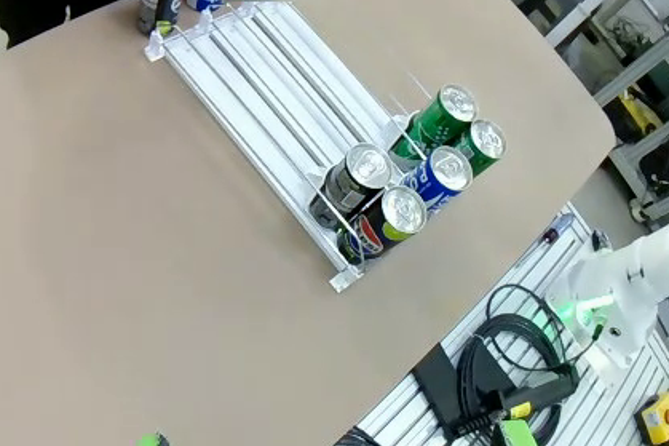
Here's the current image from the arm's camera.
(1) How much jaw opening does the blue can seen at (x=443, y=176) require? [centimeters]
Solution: 6.4 cm
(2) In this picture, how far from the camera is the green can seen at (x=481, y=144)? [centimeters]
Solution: 60.9 cm
